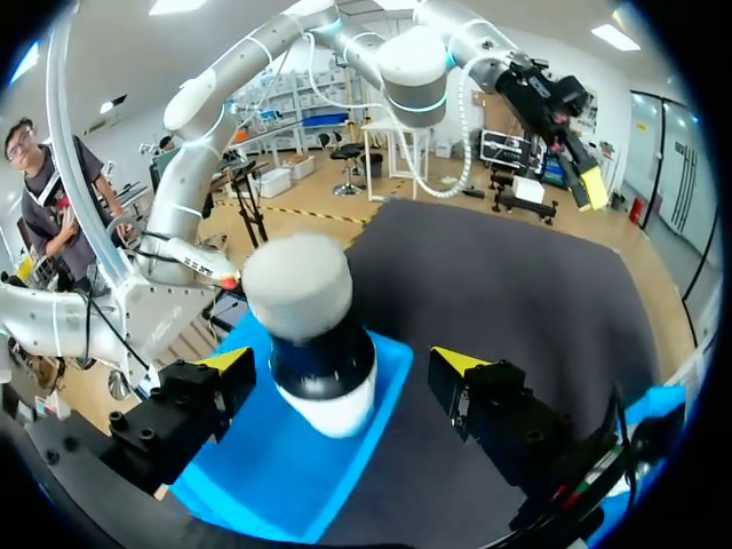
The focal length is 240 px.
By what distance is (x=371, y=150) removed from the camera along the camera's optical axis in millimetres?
3593

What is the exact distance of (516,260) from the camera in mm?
362

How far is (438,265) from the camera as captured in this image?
37.2cm

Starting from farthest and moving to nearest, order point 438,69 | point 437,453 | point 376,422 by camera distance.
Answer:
point 438,69 → point 437,453 → point 376,422

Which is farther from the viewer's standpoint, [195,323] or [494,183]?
[494,183]

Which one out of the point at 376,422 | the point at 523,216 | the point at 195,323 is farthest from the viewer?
the point at 523,216

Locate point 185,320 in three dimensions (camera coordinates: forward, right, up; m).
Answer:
(0.398, -0.338, -0.107)

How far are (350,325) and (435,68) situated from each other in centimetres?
32.9

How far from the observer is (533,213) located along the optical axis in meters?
1.91

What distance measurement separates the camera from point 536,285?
12.33 inches

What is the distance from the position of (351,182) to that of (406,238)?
2.28m

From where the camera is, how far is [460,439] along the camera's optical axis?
0.584 feet

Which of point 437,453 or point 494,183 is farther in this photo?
point 494,183

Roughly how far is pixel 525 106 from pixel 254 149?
5.35 metres

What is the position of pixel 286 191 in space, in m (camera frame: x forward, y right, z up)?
(2.615, -0.760, 0.877)

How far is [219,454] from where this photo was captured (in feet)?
0.55

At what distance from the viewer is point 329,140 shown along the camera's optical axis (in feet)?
7.84

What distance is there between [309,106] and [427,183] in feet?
9.35

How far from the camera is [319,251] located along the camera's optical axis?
8.5 cm

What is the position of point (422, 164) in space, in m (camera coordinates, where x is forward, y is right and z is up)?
(2.653, 0.843, 1.255)

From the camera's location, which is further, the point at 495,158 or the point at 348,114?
the point at 348,114

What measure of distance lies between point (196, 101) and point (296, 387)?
1.681 feet

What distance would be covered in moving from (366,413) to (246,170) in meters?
1.14
